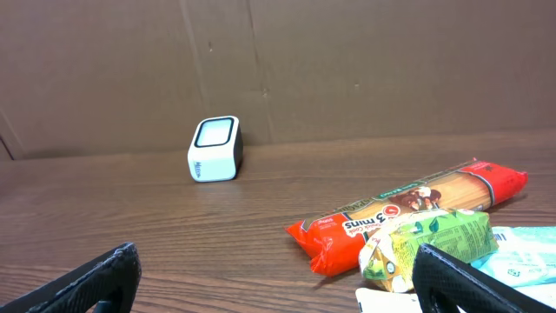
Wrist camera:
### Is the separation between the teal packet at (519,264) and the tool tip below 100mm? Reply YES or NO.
NO.

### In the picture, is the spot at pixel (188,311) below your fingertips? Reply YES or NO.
YES.

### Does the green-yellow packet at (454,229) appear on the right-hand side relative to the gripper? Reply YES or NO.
YES.

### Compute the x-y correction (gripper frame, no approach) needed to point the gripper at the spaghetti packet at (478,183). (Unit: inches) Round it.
The alignment correction needed for the spaghetti packet at (478,183) in the tool frame is 10in to the right and 4in down.

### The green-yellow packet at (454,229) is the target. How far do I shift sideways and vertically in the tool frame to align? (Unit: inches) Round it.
It's 7in to the right and 4in down in the gripper's frame.

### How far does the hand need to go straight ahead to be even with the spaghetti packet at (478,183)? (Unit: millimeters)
About 236mm along the axis.

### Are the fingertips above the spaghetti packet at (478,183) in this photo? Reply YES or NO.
NO.

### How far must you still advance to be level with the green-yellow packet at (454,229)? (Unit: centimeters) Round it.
The green-yellow packet at (454,229) is 15cm ahead.

